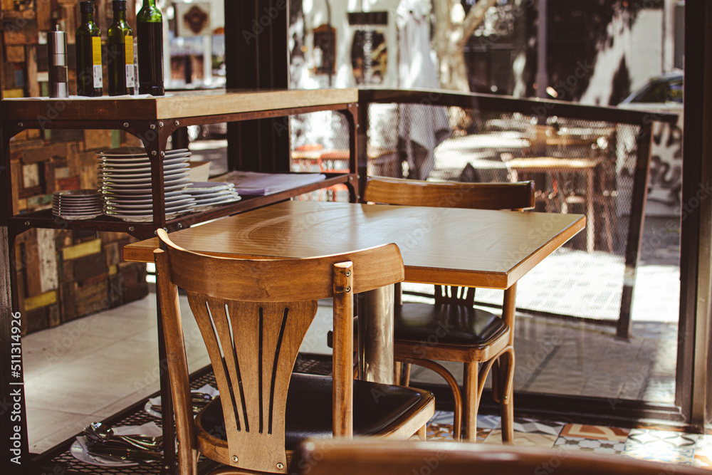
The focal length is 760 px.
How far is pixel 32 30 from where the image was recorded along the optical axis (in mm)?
3715

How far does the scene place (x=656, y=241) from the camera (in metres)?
2.84

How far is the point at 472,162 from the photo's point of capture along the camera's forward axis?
3043mm

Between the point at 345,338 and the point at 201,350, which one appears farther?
the point at 201,350

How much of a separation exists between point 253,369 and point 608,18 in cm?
207

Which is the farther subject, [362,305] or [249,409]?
[362,305]

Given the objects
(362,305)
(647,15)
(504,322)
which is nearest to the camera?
(362,305)

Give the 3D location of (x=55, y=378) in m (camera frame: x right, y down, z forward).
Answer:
(-1.30, 0.61, 3.29)

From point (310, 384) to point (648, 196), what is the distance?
1.76 meters

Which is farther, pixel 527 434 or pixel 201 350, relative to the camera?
pixel 201 350

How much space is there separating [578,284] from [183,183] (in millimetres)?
1658

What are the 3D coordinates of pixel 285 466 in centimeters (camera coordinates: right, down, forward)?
(-13, 42, 140)

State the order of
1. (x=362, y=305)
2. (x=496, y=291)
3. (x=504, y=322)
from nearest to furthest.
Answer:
(x=362, y=305) < (x=504, y=322) < (x=496, y=291)

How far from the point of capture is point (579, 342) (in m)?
3.09

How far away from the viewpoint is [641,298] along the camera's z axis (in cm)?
296

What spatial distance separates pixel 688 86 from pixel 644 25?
0.91 feet

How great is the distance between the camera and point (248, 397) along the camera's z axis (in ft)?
4.58

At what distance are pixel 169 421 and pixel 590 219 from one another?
1774mm

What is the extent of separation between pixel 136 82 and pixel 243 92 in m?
0.35

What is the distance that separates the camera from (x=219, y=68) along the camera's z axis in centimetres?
373

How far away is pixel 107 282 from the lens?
432cm

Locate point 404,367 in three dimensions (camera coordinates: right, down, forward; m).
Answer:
(0.16, 0.43, 2.50)

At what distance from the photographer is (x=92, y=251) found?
4.21 m
